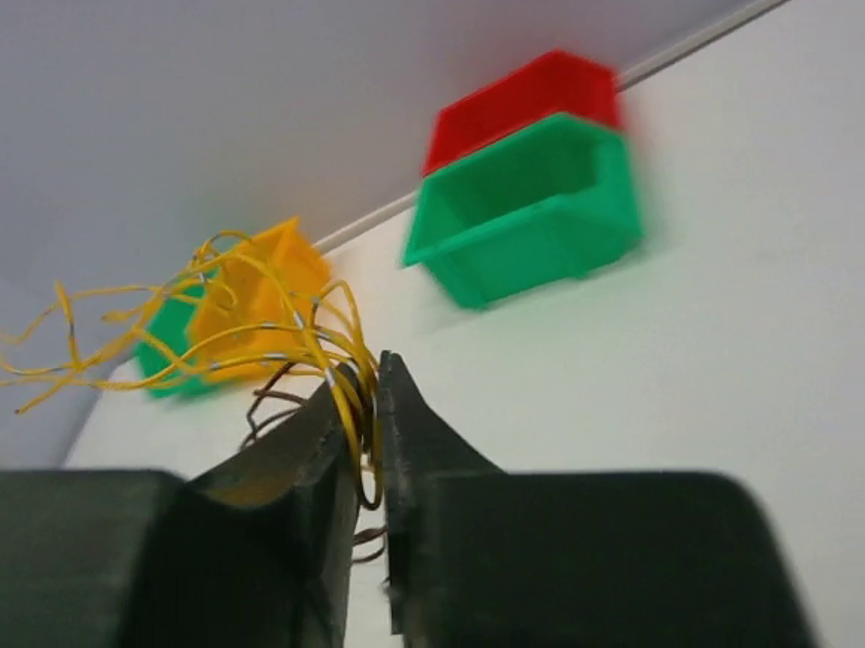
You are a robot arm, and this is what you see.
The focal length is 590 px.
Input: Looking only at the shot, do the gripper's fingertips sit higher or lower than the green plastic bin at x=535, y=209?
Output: Lower.
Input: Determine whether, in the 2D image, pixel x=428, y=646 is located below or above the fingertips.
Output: Below.
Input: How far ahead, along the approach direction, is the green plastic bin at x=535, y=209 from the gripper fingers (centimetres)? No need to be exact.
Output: About 23 centimetres.
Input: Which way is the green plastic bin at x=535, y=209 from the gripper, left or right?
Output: Right.
